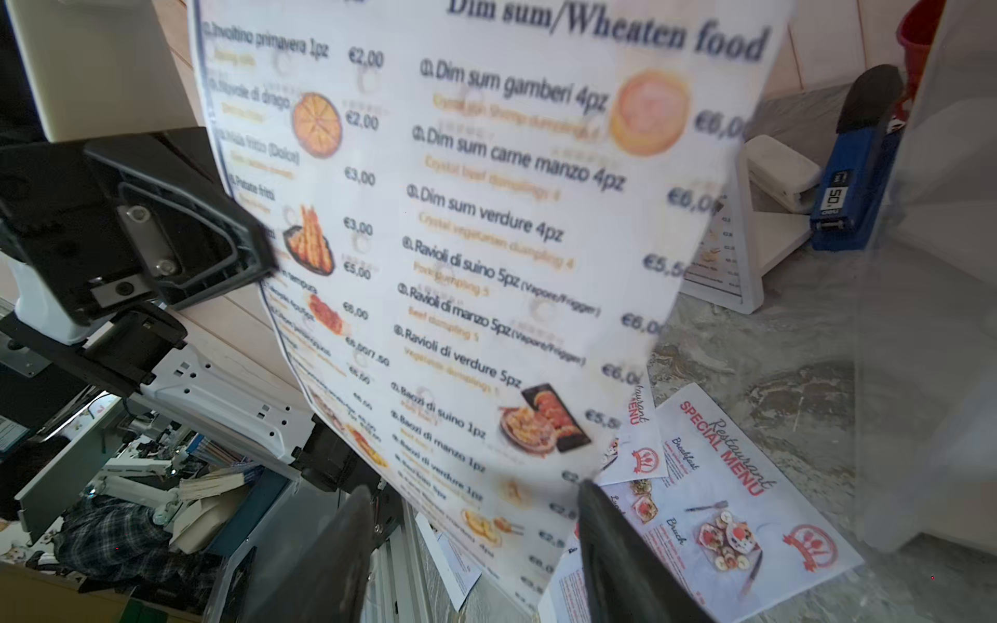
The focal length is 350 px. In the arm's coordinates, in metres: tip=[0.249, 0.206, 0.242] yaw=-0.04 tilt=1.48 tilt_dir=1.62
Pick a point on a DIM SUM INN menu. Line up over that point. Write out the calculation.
DIM SUM INN menu: pixel (475, 159)
Spot straight below the gripper: (538, 543)
Error right in the image ≈ 0.052 m (as if seen from straight overhead; perspective puts the point's pixel left of the landing spot)
Error up in the image ≈ 0.025 m
Image right, in the arm's axes = (cos(yaw), sin(yaw)) = (cos(-0.04), sin(-0.04)) = (0.999, -0.040)
Image up, in the arm's axes = (-sin(yaw), cos(yaw)) = (0.040, 0.999)
Move = error right · image right + error up · image up = 0.052 · (0.999, -0.040) + 0.025 · (0.040, 0.999) = (0.053, 0.023) m
Target = tip + move = (0.249, 0.206) + (0.053, 0.023) = (0.302, 0.229) m
Length of the move = √(0.053² + 0.023²) = 0.058 m
Lined up before moving (within 0.02 m)? 0.058 ≥ 0.02, so no
